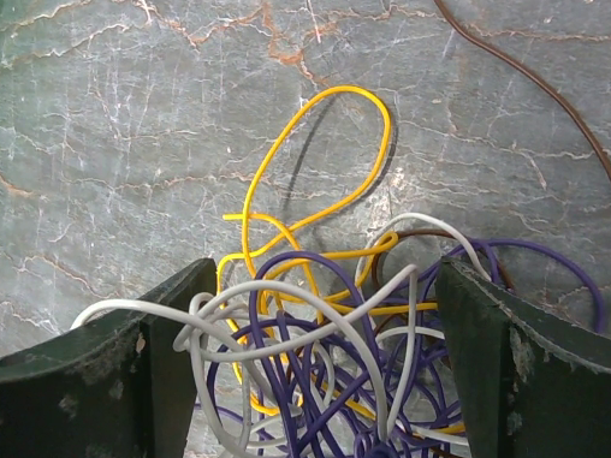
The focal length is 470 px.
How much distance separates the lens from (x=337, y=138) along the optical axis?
0.17 meters

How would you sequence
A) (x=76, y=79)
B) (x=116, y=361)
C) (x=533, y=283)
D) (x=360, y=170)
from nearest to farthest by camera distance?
(x=116, y=361) → (x=533, y=283) → (x=360, y=170) → (x=76, y=79)

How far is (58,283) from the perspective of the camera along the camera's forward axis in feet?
0.82

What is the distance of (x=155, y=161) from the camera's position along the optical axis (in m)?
0.22

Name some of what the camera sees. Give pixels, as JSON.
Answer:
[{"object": "long brown wire", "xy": [571, 112]}]

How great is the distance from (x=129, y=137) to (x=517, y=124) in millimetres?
170

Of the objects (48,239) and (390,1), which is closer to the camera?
(390,1)

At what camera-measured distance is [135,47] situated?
22.0 centimetres

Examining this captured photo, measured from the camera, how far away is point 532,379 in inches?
3.17

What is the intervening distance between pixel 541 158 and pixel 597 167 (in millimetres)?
16

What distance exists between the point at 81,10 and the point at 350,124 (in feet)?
0.53

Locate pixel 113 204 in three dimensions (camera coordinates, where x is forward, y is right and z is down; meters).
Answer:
(0.229, -0.091, -0.012)

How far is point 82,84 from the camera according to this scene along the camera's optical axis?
237mm

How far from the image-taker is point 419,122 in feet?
0.52

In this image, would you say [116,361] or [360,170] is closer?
[116,361]

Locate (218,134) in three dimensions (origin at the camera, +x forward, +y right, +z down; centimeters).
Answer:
(19.9, -3.6, -4.0)

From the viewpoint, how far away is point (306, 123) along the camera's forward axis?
0.589ft

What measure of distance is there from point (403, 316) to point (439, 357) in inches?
0.70
